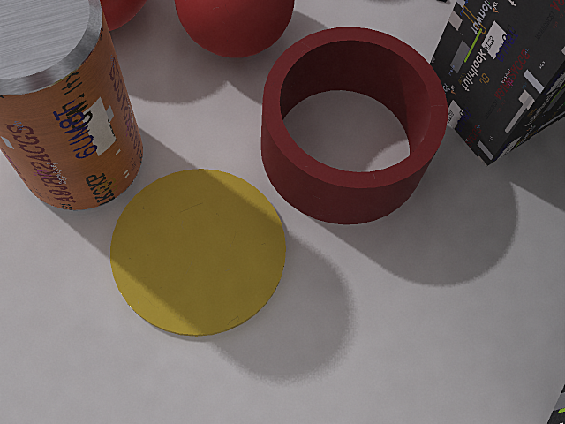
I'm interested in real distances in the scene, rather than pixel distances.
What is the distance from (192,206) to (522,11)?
0.19 metres

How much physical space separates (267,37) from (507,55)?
0.13 m

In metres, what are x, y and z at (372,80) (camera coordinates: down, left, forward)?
(-0.074, -0.050, 0.384)

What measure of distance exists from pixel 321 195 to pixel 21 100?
5.78 inches

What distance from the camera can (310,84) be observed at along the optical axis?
0.38 m

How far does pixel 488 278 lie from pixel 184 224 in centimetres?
16.3

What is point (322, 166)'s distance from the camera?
326 mm

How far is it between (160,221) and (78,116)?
0.09 m

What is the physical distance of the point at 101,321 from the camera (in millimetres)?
341

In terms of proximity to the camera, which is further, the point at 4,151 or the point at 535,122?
the point at 535,122

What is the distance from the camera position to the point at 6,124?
0.905 feet

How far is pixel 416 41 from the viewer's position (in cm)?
41.5

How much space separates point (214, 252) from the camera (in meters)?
0.35

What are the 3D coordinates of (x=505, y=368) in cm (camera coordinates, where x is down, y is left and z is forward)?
(7.9, -11.2, 34.2)

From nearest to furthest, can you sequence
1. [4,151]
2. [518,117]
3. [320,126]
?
[4,151] < [518,117] < [320,126]

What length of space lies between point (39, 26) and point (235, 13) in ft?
0.40

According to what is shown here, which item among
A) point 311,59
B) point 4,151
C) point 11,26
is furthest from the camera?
point 311,59

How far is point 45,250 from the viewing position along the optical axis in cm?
35.4

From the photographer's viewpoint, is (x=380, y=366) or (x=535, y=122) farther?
(x=535, y=122)

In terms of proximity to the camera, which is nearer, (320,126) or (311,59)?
(311,59)

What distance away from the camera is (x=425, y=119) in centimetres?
35.3

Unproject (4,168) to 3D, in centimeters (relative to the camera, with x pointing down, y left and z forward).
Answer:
(-2.4, 15.1, 37.0)

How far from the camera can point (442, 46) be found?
359 millimetres
